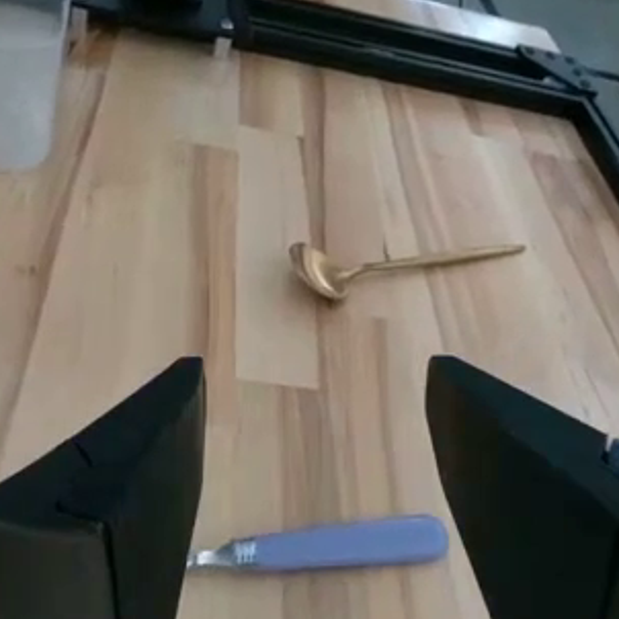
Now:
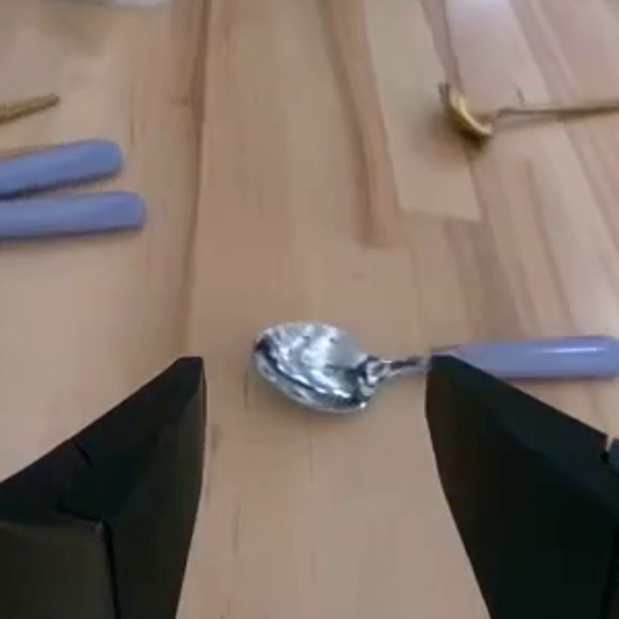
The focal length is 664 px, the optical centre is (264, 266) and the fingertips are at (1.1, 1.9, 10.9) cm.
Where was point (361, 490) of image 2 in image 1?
out of view
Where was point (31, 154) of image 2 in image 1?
out of view
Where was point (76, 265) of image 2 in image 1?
out of view
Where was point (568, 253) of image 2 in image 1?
[406, 420]
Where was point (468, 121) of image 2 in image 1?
[318, 284]
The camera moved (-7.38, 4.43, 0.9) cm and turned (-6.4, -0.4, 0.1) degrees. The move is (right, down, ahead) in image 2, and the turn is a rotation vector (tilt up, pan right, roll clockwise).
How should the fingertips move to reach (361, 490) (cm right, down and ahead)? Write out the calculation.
Match in image 1: out of view, so can't triangulate
Depth ≈ 21.8 cm
Right of the camera = (x − centre x) × depth ÷ focal length = (361 − 264) × 21.8 ÷ 664 = 3.2 cm
Down from the camera = (y − centre y) × depth ÷ focal length = (490 − 266) × 21.8 ÷ 664 = 7.4 cm
From the fingertips = (right, down, depth) − fingertips = (3.2, 7.4, 21.8) − (1.1, 1.9, 10.9) = (2.1, 5.5, 10.9) cm
If I closed now, would that point be between the fingertips? no
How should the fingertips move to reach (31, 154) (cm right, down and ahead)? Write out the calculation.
Match in image 1: out of view, so can't triangulate
Depth ≈ 26.3 cm
Right of the camera = (x − centre x) × depth ÷ focal length = (31 − 264) × 26.3 ÷ 664 = -9.2 cm
Down from the camera = (y − centre y) × depth ÷ focal length = (154 − 266) × 26.3 ÷ 664 = -4.4 cm
From the fingertips = (right, down, depth) − fingertips = (-9.2, -4.4, 26.3) − (1.1, 1.9, 10.9) = (-10.3, -6.3, 15.4) cm
If I closed now, would that point be between the fingertips? no
